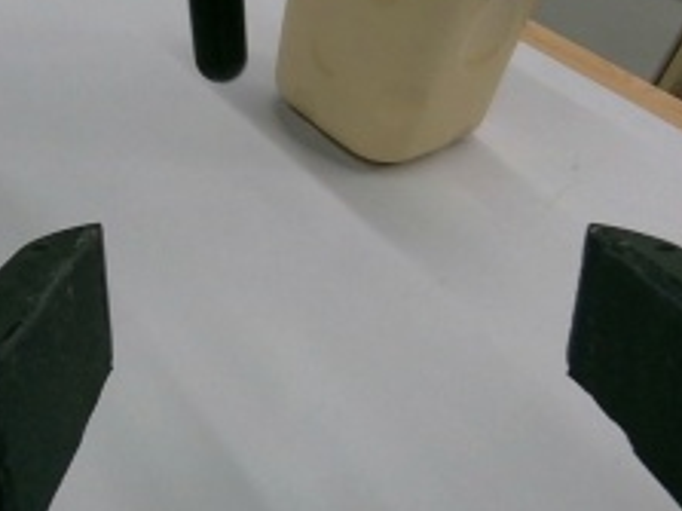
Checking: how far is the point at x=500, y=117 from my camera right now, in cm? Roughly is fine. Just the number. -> 35
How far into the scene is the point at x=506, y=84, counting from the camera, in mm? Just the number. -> 379
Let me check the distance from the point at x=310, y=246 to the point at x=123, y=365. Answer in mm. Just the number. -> 83
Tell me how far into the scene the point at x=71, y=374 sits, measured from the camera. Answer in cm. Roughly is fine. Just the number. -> 8
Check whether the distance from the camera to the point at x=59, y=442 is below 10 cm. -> yes
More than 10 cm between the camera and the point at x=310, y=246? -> yes
